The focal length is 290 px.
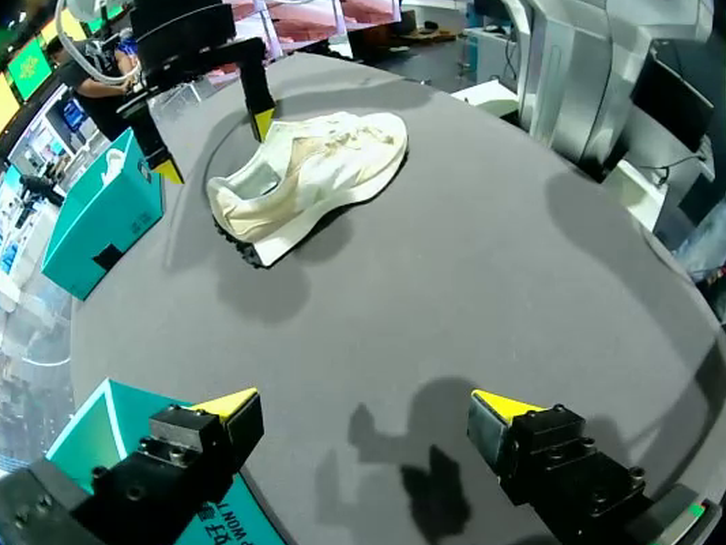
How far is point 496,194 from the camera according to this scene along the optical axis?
340 millimetres

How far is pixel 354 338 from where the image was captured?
28.1cm

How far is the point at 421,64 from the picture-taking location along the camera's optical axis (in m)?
2.399

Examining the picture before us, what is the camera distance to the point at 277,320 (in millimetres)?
307

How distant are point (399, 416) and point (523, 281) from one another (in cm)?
19.0

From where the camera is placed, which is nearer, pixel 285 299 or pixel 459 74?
pixel 285 299

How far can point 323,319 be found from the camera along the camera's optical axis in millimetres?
298

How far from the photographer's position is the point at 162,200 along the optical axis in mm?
499

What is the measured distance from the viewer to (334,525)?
0.189 meters

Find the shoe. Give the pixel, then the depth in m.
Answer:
[322,176], 0.312 m

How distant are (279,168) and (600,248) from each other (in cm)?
41.6

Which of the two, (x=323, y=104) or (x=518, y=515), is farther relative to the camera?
(x=323, y=104)

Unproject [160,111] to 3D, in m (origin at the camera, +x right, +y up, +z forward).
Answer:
(-3.950, 3.189, 3.880)

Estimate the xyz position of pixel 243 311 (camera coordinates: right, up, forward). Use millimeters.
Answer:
(-143, -45, 321)

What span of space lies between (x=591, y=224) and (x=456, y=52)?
3.495m

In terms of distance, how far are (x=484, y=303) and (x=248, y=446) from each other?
25.1 centimetres

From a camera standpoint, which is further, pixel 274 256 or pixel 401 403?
pixel 274 256

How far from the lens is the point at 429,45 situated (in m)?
2.752
